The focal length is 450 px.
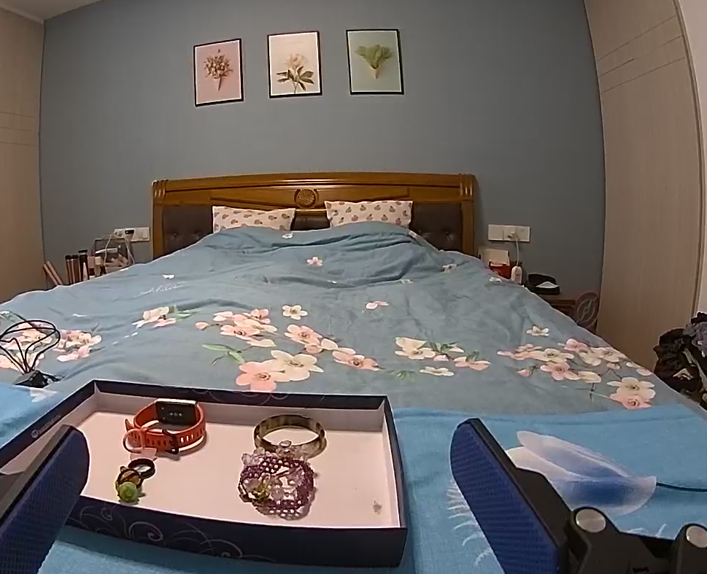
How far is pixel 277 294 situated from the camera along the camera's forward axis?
1.188 m

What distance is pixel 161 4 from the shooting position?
7.293 feet

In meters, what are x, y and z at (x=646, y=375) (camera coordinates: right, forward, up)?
(0.583, 0.727, -0.160)

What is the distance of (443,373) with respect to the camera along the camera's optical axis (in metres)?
0.758

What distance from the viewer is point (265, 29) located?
2.253m

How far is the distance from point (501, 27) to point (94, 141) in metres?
2.594

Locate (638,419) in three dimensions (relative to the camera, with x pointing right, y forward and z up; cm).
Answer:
(31.3, 39.6, -13.3)

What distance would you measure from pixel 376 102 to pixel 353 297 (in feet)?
4.673

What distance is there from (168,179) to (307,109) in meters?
0.917

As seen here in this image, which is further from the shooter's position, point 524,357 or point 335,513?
point 524,357

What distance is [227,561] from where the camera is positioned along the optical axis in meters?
0.222

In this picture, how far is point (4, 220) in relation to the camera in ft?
6.955

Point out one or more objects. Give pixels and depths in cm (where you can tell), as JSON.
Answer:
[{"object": "shallow navy tray", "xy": [235, 537], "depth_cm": 22.1}, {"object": "bed", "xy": [338, 311], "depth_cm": 113.0}, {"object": "orange watch", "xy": [165, 425]}]

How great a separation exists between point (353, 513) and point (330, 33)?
8.303 ft

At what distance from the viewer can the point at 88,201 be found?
97.24 inches

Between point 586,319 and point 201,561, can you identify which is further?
point 586,319

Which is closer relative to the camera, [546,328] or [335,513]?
[335,513]

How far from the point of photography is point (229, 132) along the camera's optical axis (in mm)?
2372
